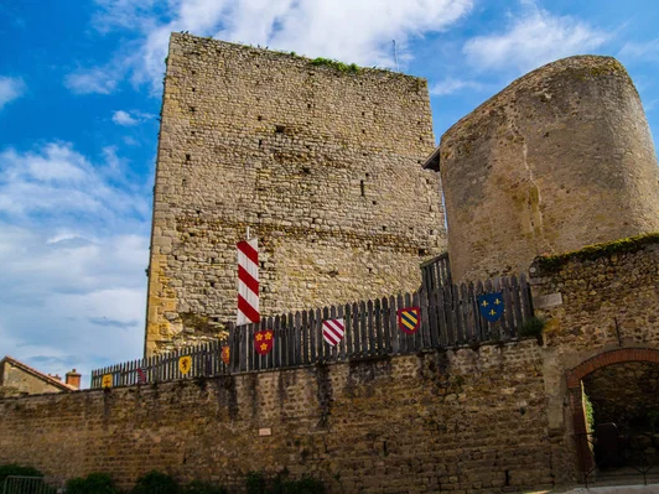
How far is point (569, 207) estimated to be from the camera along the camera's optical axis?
11.1 metres

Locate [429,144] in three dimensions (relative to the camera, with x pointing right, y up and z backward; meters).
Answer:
(3.21, 3.31, -20.28)

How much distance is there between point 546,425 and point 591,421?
144cm

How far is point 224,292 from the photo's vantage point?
16.2 meters

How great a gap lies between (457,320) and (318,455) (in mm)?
2850

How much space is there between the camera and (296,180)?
1812 centimetres

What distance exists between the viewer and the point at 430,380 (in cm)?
896

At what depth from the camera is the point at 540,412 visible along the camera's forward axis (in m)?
8.20

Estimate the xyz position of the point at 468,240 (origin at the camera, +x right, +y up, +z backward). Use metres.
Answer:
(2.71, 0.12, -12.26)

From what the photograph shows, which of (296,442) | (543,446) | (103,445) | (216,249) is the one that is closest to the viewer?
(543,446)

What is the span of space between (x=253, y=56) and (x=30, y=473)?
12.7 meters

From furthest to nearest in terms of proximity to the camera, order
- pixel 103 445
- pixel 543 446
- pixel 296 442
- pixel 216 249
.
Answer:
pixel 216 249
pixel 103 445
pixel 296 442
pixel 543 446

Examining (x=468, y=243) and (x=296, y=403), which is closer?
(x=296, y=403)

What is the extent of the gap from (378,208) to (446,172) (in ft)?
18.5

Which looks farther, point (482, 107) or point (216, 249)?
point (216, 249)

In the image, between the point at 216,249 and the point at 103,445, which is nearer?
the point at 103,445

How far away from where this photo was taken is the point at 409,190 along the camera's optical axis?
19358mm

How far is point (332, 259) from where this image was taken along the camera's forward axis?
57.8 feet

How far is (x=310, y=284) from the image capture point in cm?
1712

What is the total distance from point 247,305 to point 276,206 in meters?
6.48

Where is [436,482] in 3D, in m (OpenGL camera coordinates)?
(1.44, -3.17, -8.49)

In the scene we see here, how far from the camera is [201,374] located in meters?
11.4

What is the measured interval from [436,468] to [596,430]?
2.33 metres
